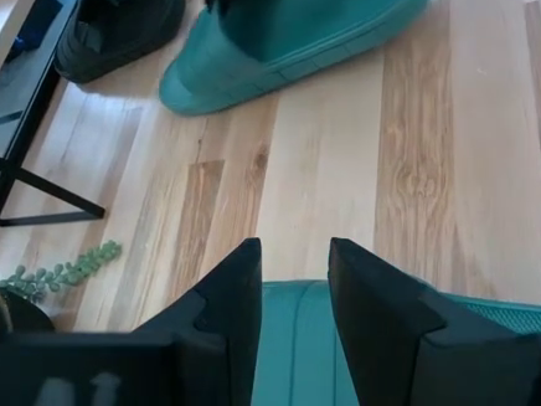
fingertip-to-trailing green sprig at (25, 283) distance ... 34.3 cm.
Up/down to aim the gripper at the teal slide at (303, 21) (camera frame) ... Up.
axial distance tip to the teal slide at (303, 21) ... 25.5 cm.
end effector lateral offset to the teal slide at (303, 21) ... 2.3 cm right.
